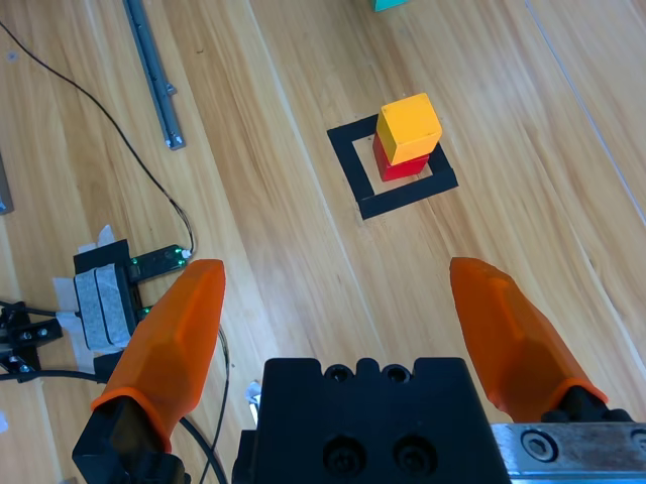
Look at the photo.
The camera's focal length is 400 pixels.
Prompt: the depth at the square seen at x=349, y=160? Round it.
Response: 0.40 meters or so.

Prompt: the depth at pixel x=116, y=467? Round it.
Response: 0.08 meters or so.

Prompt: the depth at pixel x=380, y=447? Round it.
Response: 0.07 meters or so.

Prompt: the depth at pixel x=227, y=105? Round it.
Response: 0.42 meters or so.

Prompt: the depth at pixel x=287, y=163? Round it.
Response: 0.40 meters or so.

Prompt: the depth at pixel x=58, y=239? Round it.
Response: 0.40 meters or so.

